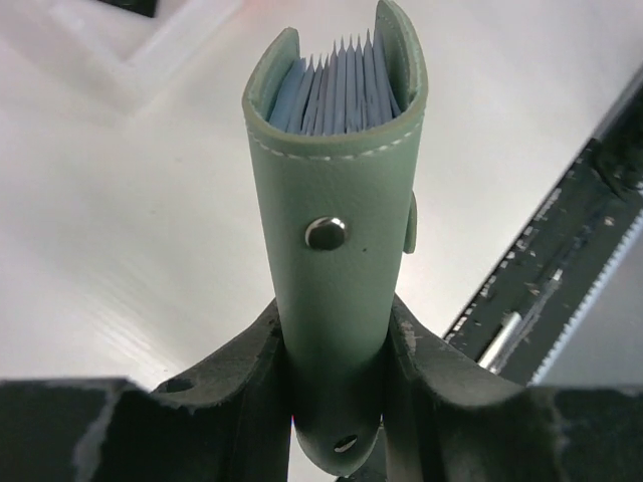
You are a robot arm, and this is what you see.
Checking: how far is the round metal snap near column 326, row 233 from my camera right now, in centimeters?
7.0 centimeters
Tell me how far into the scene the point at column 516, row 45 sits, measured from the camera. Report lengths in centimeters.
42.5 centimeters
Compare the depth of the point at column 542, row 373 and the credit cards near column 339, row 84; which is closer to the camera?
the credit cards near column 339, row 84
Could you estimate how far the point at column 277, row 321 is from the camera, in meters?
0.110 meters
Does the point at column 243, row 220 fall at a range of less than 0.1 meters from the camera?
no
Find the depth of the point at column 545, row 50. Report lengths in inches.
17.2 inches
